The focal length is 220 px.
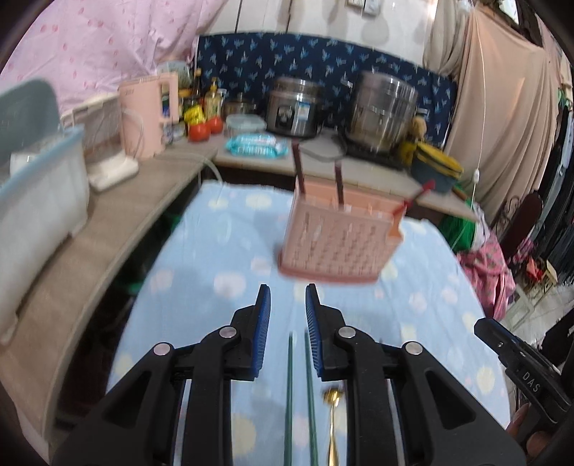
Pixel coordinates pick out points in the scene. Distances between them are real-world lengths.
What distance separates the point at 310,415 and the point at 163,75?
77.7cm

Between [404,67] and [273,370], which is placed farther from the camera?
[404,67]

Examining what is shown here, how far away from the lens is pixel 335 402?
0.205 metres

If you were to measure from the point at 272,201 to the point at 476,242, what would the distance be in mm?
1012

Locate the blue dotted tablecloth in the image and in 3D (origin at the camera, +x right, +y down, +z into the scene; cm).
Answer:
(222,251), at (-11.0, 3.2, 36.6)

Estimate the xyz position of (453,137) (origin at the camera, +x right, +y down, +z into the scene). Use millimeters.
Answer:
(906, -518, 863)

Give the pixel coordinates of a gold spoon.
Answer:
[333, 423]

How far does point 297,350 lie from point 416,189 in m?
0.738

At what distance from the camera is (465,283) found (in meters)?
0.405

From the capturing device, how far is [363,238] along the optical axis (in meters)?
0.300

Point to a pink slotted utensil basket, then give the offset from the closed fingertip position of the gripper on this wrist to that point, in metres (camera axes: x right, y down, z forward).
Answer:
(337, 238), offset (0.070, -0.026, 0.169)

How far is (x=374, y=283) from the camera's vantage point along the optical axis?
37.1cm

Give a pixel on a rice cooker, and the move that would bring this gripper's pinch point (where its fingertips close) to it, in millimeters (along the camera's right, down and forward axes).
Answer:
(292, 108), offset (22, -525, 641)

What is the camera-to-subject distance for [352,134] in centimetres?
81.2

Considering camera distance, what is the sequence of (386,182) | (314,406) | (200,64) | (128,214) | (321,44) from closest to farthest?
(314,406), (128,214), (386,182), (321,44), (200,64)

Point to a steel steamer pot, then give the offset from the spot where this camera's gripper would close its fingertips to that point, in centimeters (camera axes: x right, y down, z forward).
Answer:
(384, 108), offset (36.2, -50.0, 54.1)

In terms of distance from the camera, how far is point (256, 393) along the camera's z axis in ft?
0.681

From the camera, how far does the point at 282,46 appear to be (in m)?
0.803

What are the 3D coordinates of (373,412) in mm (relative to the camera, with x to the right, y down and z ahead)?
(22, 47, 40)

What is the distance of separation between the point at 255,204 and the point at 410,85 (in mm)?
1089

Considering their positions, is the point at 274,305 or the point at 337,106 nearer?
the point at 274,305

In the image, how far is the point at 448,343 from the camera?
0.280 meters

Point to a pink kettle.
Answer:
(147, 115)
